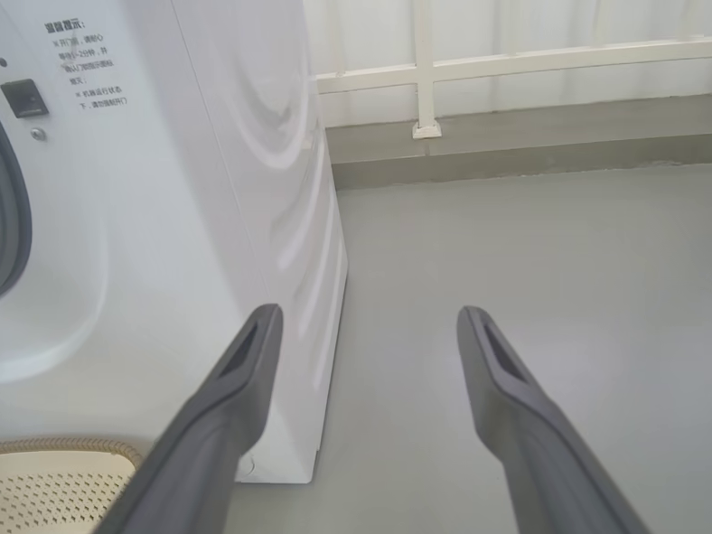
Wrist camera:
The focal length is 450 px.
Input: Give the 3D distance separating the low grey ledge at x=592, y=138 and the spot at pixel x=572, y=467.
Output: 108.9 cm.
Input: Quick one: depth of the low grey ledge at x=592, y=138?
Output: 98.6 cm.
Input: I'm trying to figure out if the spot at pixel x=632, y=142 or the white washer at x=185, y=148 is closer to the camera. Which?
Output: The white washer at x=185, y=148.
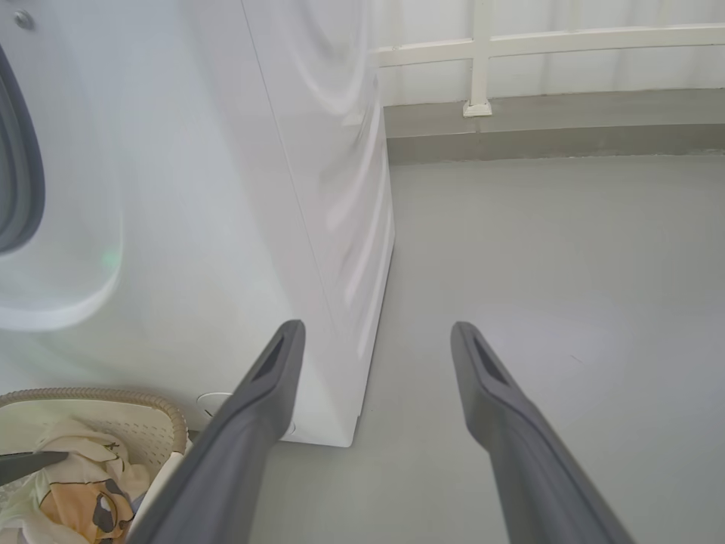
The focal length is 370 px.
Input: Give the 3D distance separating the white washing machine at x=202, y=188 and the spot at pixel x=113, y=400.
Output: 31.3 cm.
Input: Quick one: depth of the spot at pixel x=517, y=235?
Output: 70.1 cm.
Input: I'm trying to figure out if the spot at pixel x=70, y=419 or the white washing machine at x=202, y=188 is closer to the camera. Which?
Output: The white washing machine at x=202, y=188.
